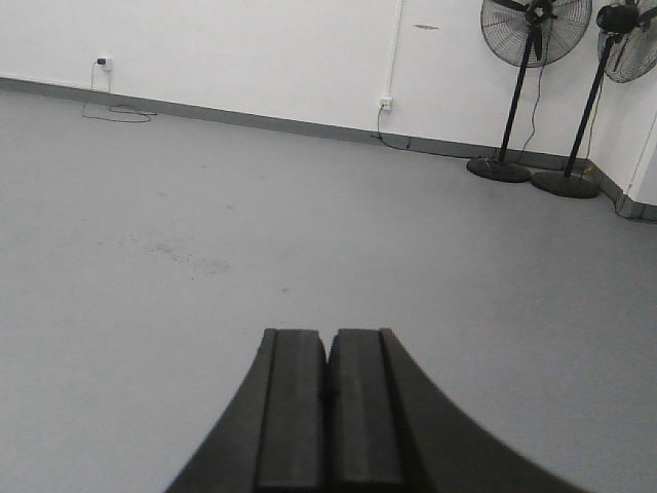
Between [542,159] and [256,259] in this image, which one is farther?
[542,159]

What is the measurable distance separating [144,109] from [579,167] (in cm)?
303.9

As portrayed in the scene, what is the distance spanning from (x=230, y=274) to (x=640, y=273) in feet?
5.584

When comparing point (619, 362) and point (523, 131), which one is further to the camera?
point (523, 131)

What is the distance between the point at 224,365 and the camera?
1443mm

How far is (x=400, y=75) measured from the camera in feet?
10.965

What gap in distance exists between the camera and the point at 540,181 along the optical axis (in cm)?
306.5

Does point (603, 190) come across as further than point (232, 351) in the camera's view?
Yes

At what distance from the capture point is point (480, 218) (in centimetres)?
256.3

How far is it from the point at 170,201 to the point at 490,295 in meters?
1.474

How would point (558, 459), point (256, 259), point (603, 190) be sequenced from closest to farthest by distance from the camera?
point (558, 459)
point (256, 259)
point (603, 190)

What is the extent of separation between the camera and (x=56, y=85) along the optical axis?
12.410 ft

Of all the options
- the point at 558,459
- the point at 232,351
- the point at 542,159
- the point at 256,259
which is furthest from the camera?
the point at 542,159

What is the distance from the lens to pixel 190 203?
238.8 centimetres

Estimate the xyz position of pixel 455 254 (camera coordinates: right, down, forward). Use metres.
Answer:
(0.546, 0.108, 2.181)

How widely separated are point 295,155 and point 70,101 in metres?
1.844

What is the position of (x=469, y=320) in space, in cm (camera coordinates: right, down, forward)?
(48.5, 31.5, 174.6)

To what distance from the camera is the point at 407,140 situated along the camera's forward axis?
350.3cm

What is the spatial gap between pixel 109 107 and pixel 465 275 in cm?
293.5

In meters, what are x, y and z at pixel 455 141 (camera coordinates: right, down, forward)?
(0.860, -0.594, 3.445)

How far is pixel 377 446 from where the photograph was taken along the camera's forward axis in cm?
10.3

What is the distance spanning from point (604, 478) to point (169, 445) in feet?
3.383

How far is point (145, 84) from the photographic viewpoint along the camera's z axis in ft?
12.048
